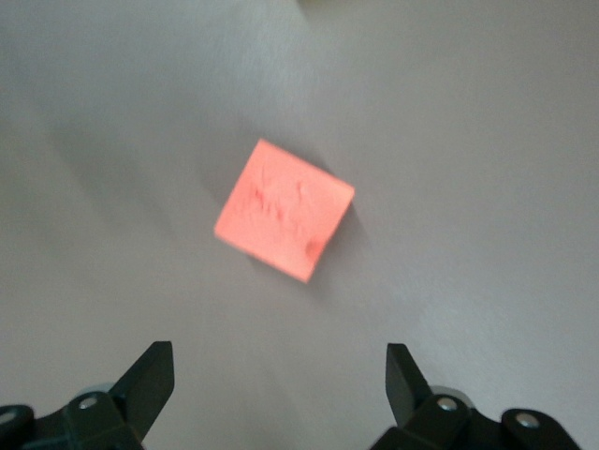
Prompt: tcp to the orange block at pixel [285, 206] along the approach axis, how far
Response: It's 49 mm.

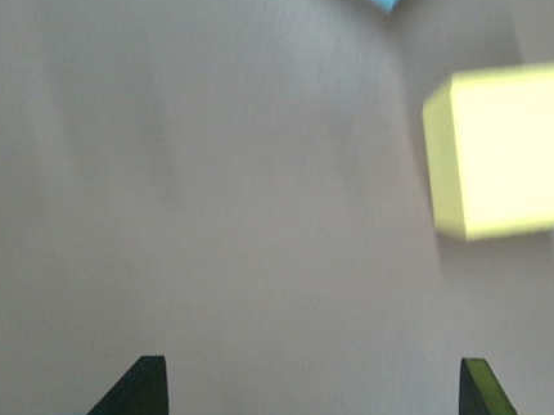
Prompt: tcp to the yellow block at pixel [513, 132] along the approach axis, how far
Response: It's 53 mm.

